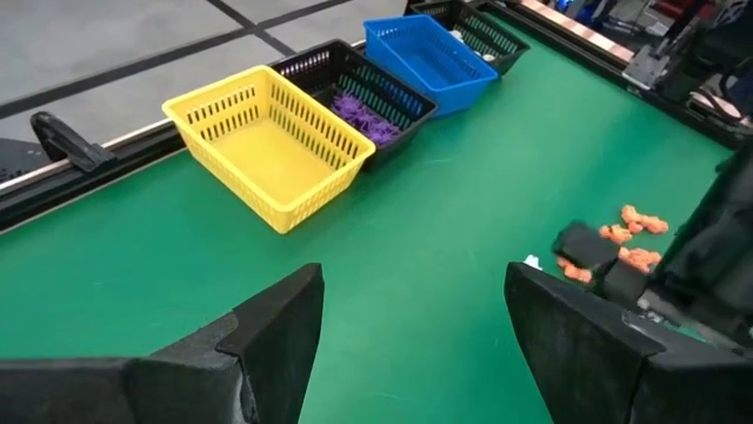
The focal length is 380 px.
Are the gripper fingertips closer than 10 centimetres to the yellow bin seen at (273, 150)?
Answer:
No.
